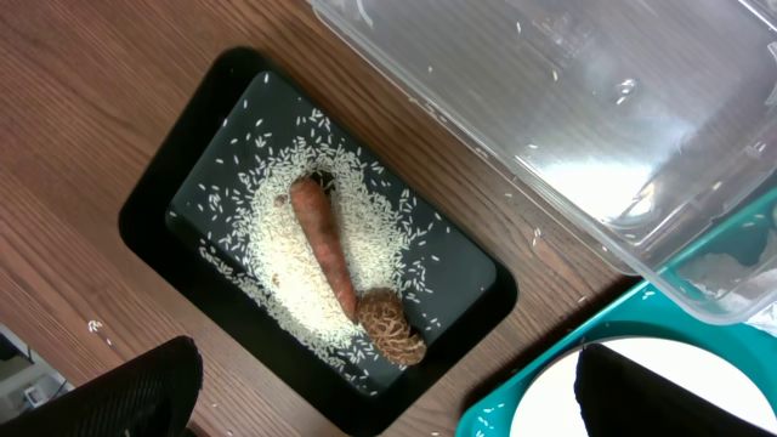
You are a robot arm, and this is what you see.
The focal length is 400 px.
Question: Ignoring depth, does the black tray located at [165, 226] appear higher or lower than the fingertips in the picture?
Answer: Higher.

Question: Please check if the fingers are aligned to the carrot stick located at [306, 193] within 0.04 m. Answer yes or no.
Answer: No.

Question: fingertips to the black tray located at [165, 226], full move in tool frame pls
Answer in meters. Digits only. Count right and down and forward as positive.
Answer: -0.195, 0.083, 0.233

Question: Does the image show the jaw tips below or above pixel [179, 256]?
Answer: Below.

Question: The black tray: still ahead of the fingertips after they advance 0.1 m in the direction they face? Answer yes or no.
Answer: Yes.

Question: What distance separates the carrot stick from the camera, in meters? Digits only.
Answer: 0.294

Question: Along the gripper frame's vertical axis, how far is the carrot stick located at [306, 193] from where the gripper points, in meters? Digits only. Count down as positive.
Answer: 0.039

